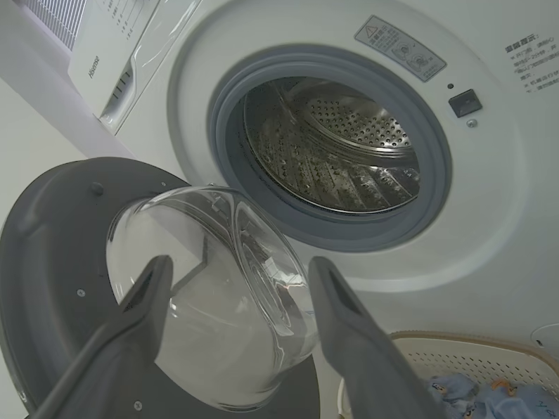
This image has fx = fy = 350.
- camera-to-point (302,22) minus camera-to-point (501,73)? Roughly is fine.
- I'd say 5 cm.
- Does point (98,279) sit beyond the 12 cm mark from the camera? (yes/no)
- yes
- Can you tell if point (353,268) is closer to the camera than point (431,171)? (yes/no)
- no
